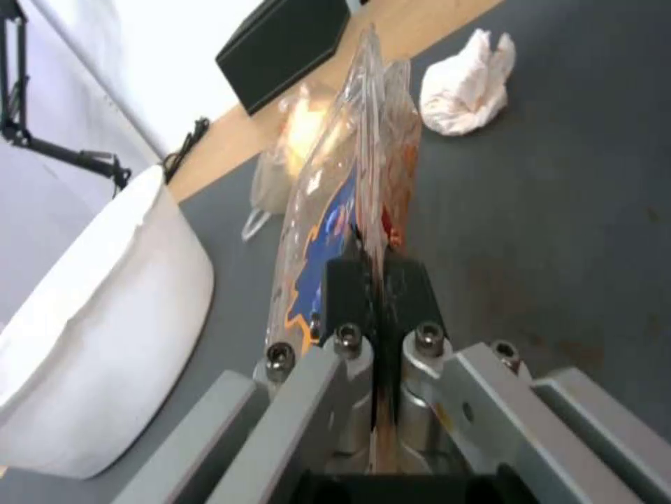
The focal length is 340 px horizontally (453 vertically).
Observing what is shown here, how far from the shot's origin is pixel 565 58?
0.221 m

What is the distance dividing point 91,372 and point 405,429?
241 millimetres

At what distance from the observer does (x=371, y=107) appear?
144 mm

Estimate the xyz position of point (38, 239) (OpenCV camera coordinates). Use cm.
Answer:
(-75.7, -2.3, 85.6)

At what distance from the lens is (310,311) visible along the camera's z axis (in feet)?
0.487

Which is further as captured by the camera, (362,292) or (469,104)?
(469,104)

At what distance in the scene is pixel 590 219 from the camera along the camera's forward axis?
0.158m

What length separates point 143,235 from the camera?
0.264 metres

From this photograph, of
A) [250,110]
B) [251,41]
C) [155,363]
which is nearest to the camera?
[155,363]

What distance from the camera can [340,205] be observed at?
0.501ft

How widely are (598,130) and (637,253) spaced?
6.4 centimetres

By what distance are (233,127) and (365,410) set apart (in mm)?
651

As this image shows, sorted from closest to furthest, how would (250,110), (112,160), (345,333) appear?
(345,333), (250,110), (112,160)

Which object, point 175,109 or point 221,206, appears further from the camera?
point 175,109

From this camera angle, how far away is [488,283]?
6.85 inches

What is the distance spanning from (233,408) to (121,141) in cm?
100.1

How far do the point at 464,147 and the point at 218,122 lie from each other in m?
0.673

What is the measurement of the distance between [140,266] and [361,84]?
203 mm

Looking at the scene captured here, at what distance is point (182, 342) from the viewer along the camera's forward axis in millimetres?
292

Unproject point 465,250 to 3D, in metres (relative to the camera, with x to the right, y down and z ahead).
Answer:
(0.073, 0.000, 0.192)

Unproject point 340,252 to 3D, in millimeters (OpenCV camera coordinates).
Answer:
(2, 0, 141)

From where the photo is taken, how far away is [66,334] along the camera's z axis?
220mm
